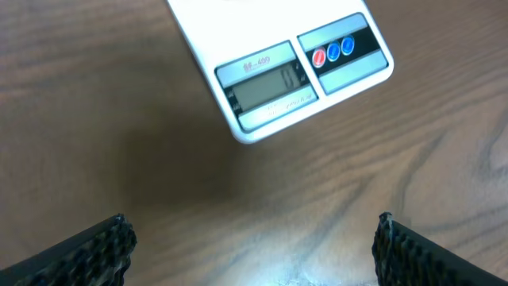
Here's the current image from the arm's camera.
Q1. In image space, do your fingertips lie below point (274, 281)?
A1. No.

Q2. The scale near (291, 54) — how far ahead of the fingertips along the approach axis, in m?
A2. Around 0.144 meters to go.

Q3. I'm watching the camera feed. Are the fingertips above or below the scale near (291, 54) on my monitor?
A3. In the shot, the fingertips are below the scale near (291, 54).

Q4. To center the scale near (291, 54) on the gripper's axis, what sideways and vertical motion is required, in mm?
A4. Shift 29 millimeters right and 46 millimeters up.

